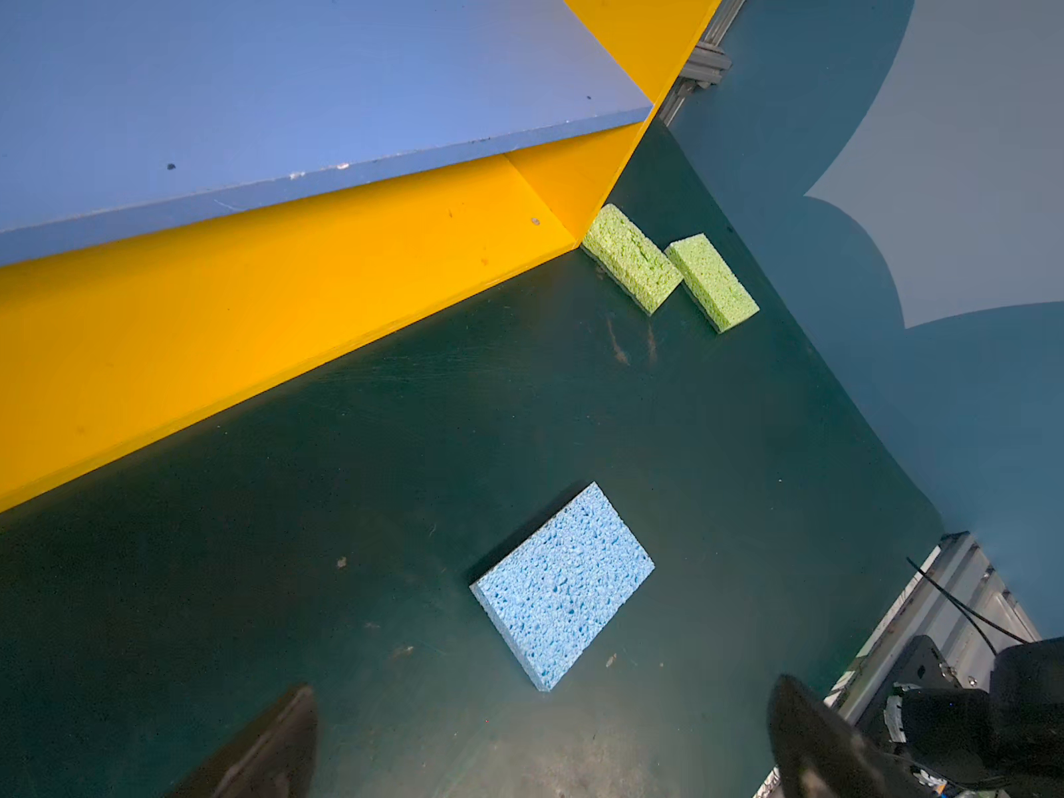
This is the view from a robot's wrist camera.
Turned upside down by a half turn, would the image show the outer green sponge seen at (723, 297) in its right half?
Answer:
no
Relative to the outer green sponge seen at (723, 297), is steering to the right a move toward or away from it?
Answer:
toward
